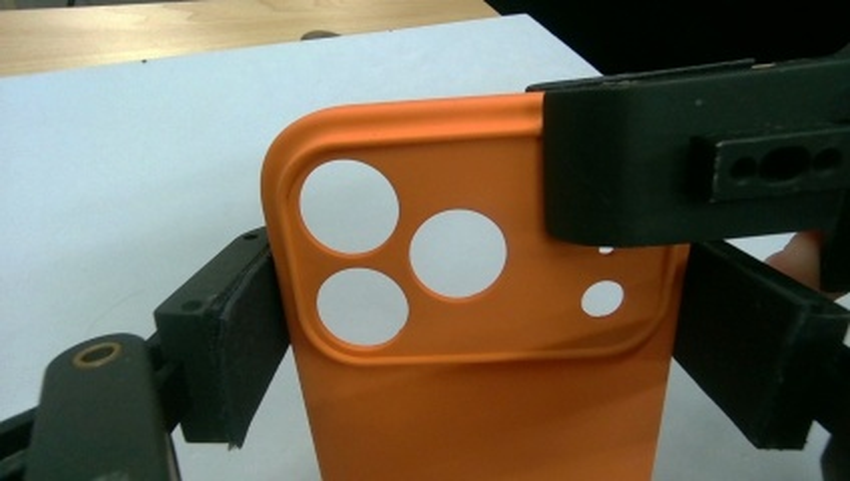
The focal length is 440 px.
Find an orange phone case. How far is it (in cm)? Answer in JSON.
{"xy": [508, 391], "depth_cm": 8.4}
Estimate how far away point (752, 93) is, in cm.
5.1
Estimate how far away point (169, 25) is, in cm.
33.8
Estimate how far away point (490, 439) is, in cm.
8.9
